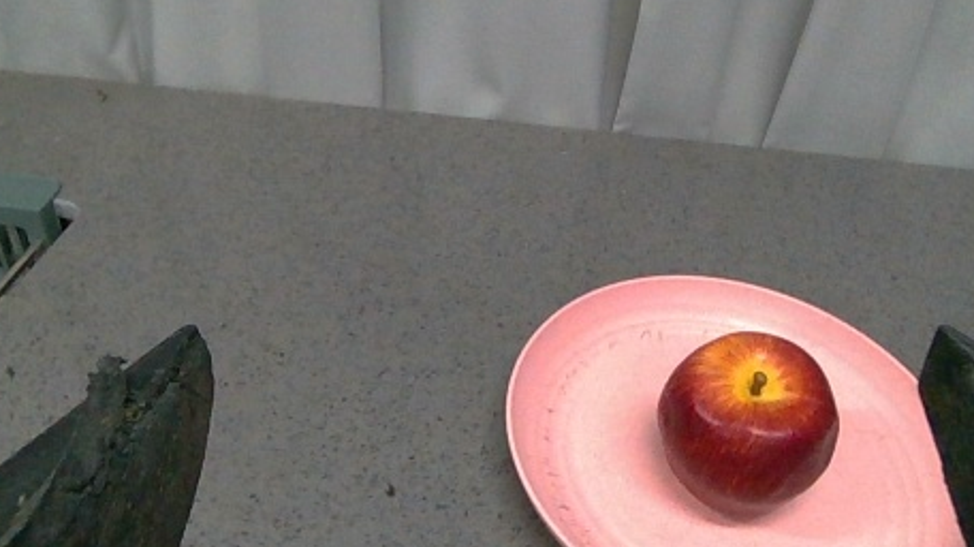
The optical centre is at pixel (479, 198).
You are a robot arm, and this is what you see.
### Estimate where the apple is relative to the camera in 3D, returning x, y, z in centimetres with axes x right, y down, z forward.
11.8, 9.8, 37.4

